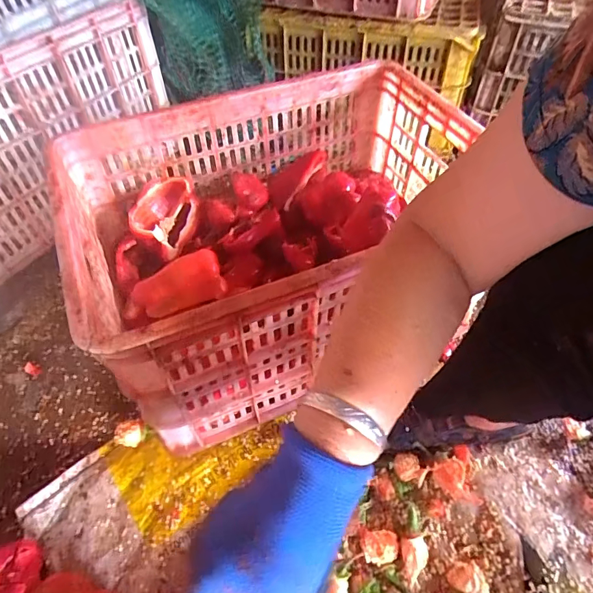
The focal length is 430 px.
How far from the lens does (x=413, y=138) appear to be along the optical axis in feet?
2.157

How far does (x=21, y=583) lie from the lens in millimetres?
446

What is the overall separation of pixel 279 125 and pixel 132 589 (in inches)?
24.88

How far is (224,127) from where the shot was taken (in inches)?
24.66

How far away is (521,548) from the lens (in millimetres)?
494

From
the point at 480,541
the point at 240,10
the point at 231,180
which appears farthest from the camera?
the point at 240,10

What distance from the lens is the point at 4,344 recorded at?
678 millimetres

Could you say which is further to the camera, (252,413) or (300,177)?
(300,177)

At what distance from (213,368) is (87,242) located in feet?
0.754

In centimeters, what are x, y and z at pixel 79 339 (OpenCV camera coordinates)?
(-17.7, 3.5, 35.4)

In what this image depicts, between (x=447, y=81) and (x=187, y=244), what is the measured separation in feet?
1.978

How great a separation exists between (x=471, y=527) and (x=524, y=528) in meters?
0.061

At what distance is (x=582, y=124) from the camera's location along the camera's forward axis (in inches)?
7.99

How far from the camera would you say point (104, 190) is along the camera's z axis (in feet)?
2.010

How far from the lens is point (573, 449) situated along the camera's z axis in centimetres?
57.8

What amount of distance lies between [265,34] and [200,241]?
19.80 inches

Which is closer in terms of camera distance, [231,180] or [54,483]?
[54,483]

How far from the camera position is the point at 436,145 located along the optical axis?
936 millimetres

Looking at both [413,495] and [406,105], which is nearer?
[413,495]

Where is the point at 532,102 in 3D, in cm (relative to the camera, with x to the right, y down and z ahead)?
(12.3, -10.2, 22.7)

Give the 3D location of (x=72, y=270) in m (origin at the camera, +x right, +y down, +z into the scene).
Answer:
(-0.206, -0.024, 0.398)

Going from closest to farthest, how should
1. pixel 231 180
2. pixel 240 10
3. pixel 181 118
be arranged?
pixel 181 118
pixel 231 180
pixel 240 10

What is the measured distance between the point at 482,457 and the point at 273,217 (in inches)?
16.81
